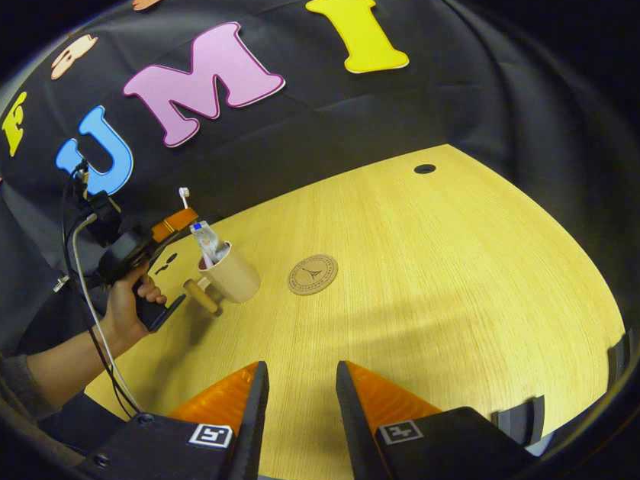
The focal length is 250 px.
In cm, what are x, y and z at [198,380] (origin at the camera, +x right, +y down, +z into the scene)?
(-18.0, 23.9, 28.0)

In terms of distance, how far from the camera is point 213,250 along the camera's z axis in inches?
14.27

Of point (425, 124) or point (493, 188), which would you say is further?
point (425, 124)

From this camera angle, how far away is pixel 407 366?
0.683ft

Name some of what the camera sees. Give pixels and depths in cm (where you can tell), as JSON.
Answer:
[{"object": "toothpaste tube", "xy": [205, 238], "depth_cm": 35.1}, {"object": "wooden desktop", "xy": [455, 282], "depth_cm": 26.7}, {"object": "beige cup", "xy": [230, 273], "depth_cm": 37.7}, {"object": "toothbrush", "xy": [184, 194]}, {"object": "cable", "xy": [94, 315]}, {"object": "round coaster", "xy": [312, 275], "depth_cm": 39.0}]

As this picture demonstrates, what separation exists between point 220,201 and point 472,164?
2.353ft

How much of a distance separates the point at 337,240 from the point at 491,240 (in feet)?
0.86

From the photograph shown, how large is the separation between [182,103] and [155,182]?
30.5cm

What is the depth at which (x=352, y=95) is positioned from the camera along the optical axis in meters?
0.51

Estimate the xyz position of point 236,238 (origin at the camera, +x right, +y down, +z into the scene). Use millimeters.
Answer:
(-219, -7, 623)

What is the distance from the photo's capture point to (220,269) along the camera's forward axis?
1.197 feet

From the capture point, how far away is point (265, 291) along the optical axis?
1.315 ft

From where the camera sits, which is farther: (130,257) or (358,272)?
(358,272)

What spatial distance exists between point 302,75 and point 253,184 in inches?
15.12

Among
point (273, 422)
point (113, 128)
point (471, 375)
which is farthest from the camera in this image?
point (113, 128)

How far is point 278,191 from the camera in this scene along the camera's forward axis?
719 millimetres

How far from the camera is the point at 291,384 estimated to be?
0.24m

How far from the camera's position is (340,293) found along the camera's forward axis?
1.097 feet
